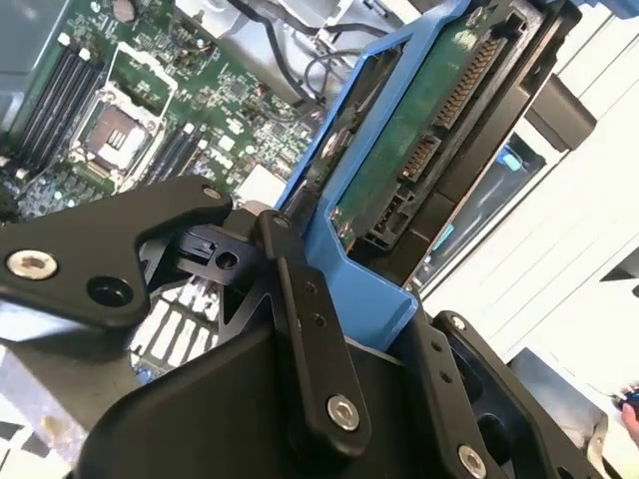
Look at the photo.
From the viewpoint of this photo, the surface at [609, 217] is 53 centimeters away.
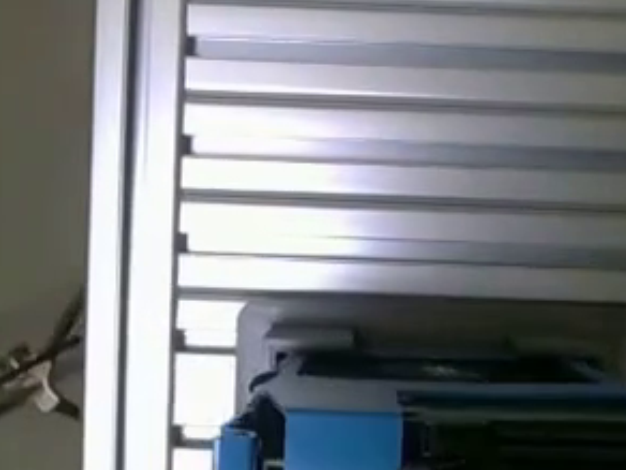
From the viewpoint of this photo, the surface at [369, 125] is 34 centimeters away.
